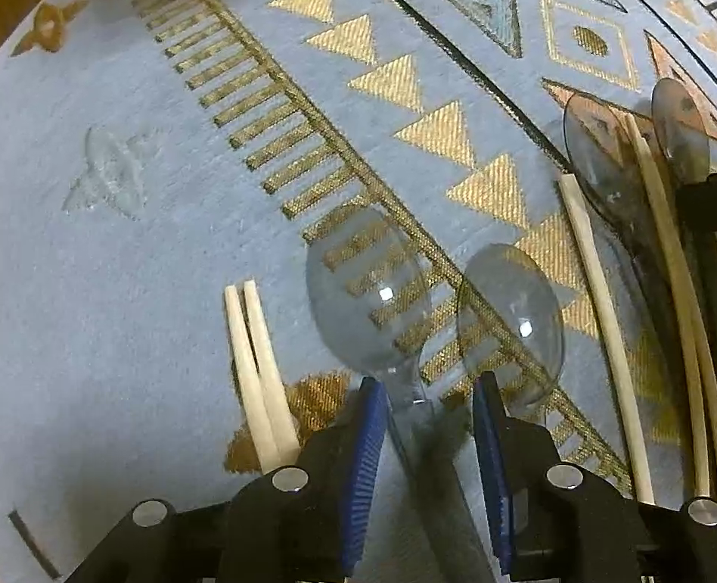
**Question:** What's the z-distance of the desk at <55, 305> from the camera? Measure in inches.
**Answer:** 5.2 in

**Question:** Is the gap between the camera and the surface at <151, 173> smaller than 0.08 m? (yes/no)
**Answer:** no

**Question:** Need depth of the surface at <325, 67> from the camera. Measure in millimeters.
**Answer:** 157 mm

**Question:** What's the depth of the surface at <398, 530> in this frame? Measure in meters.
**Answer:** 0.125 m

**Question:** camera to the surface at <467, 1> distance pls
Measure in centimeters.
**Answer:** 17.0 cm

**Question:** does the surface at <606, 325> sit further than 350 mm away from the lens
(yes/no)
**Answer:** no

